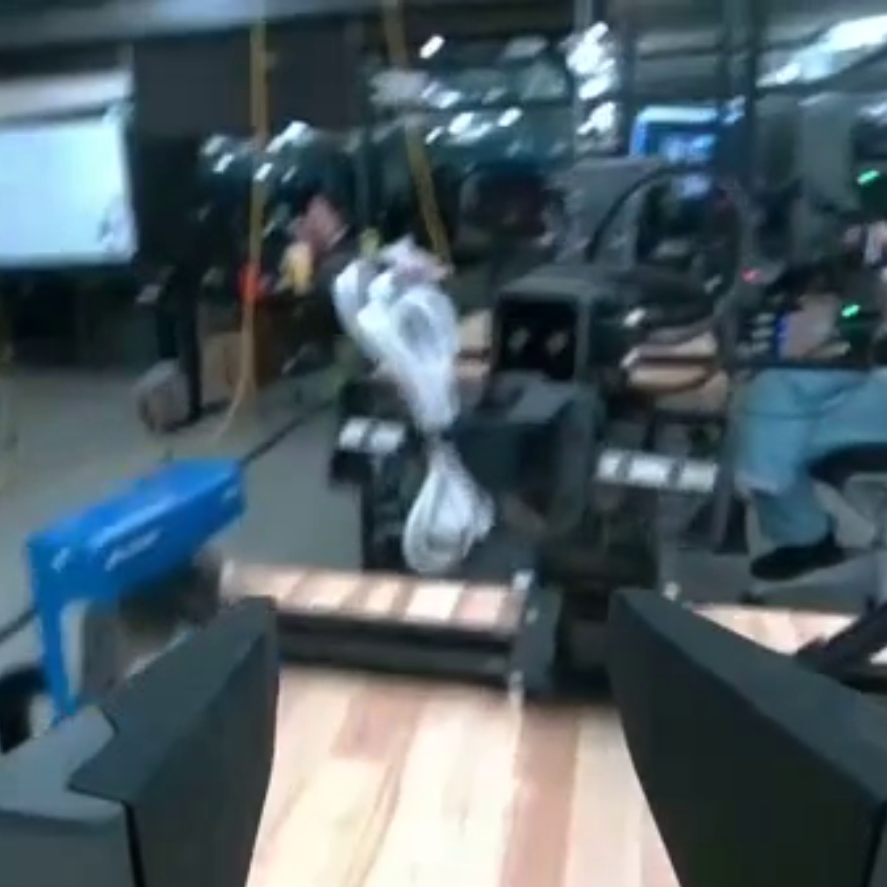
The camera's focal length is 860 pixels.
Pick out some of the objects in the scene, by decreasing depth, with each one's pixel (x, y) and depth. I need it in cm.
1. black monitor: [167, 193]; 426.0 cm
2. blue clamp: [159, 525]; 58.5 cm

